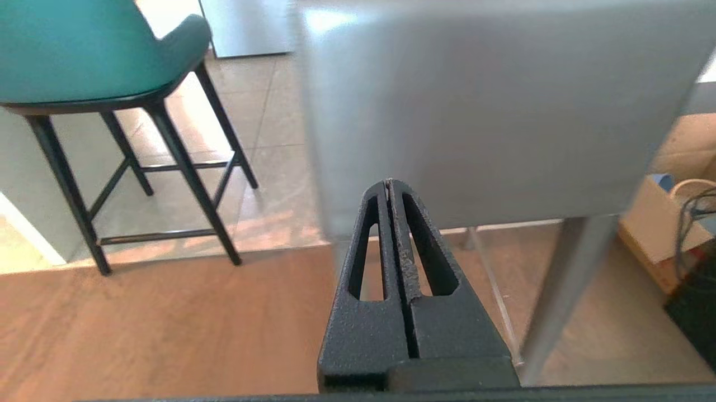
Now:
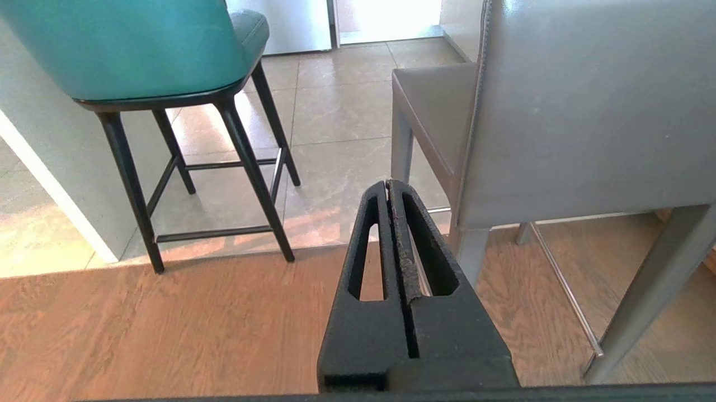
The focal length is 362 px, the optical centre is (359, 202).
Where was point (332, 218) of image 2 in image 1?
[284, 222]
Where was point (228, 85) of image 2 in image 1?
[153, 89]
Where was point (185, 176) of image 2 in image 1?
[141, 178]
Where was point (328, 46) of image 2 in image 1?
hidden
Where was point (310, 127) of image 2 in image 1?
[276, 128]
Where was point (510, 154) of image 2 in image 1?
[352, 167]
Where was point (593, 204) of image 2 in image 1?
[461, 216]
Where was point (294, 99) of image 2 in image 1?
[264, 101]
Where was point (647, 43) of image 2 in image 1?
[463, 57]
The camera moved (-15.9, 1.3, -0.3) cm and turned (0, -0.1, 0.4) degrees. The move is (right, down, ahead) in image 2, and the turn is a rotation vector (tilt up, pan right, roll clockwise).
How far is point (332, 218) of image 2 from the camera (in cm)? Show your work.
Match in image 1: (284, 222)
Lens distortion: small
With the camera's turn undone = (284, 222) rotated by (0, 0.1, -0.4) degrees = (285, 223)
Shift in x = 285 - 332 = -47 px
Pixels from centre = 285 - 359 = -74 px
Depth = (focal length * move right - pixels from centre * move ahead) / shift = (362 * (-15.9) - (-74) * (-0.3)) / (-47) = (-5755.8 - 22.2) / (-47) = -5778 / (-47) = 122.9 cm
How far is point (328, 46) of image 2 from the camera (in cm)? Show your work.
Match in image 1: hidden, so can't triangulate
Estimated depth ~ 241.8 cm
